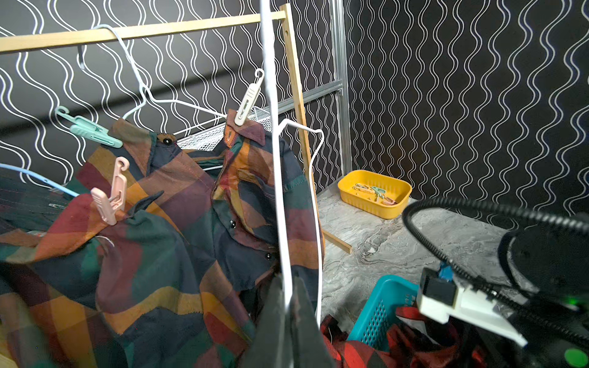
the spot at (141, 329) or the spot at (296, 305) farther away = spot at (141, 329)
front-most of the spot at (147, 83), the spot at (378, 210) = spot at (147, 83)
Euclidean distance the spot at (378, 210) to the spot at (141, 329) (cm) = 67.1
